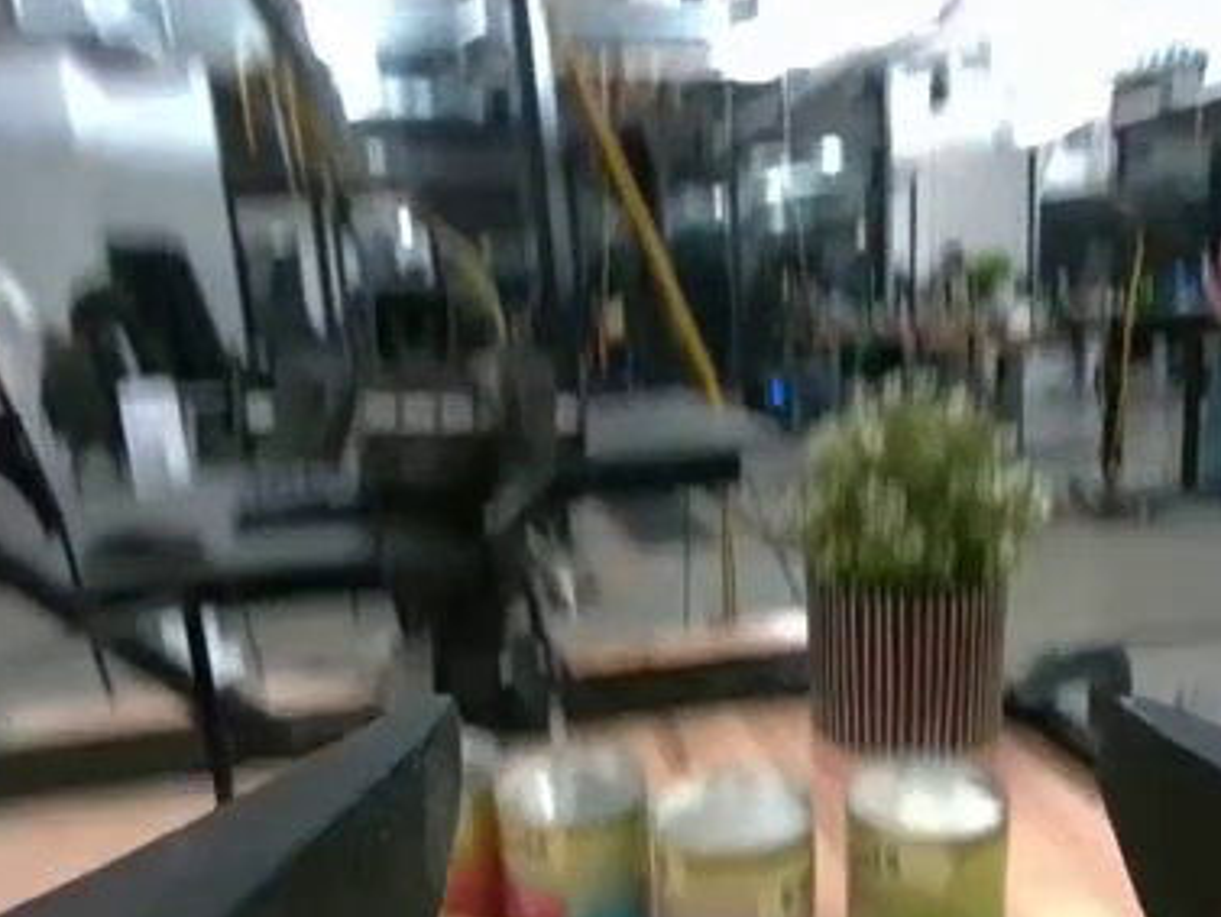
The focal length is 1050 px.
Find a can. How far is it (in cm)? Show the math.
Location: (924, 805)
Edges: (850, 887), (1005, 892)
Apparent size = sqrt((1005 - 850)^2 + (892 - 887)^2) = 155 px
Actual size: about 6.1 cm
Distance from the camera = focal length * actual size / apparent size = 1050 * 6.1 / 155 = 41.3 cm
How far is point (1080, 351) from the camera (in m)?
4.490
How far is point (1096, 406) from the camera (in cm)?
451.0
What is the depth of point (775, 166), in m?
4.463
